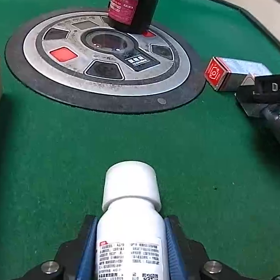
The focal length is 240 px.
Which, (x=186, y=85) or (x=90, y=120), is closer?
(x=90, y=120)

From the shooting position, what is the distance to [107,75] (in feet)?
0.693

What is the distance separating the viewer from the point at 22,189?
5.02 inches

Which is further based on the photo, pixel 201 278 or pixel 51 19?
pixel 51 19

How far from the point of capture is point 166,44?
284mm

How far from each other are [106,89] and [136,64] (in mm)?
55

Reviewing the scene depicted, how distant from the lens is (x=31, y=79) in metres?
0.186

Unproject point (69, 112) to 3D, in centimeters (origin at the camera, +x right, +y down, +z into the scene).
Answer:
(-5.3, -2.2, 17.5)

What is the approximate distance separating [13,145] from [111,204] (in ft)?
0.272

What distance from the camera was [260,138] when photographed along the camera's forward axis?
21.6 centimetres

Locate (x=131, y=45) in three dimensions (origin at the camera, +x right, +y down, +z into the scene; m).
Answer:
(-0.009, -0.110, 0.260)

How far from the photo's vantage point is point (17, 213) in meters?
0.118

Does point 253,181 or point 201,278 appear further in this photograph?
point 253,181

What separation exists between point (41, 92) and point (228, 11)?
22.76 inches

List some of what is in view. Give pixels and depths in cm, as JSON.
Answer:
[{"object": "green table", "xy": [63, 147], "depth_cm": 15.4}]

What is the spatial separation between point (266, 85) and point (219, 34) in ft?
0.859

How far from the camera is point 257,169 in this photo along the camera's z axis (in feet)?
0.618

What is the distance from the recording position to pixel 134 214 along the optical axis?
0.335 ft
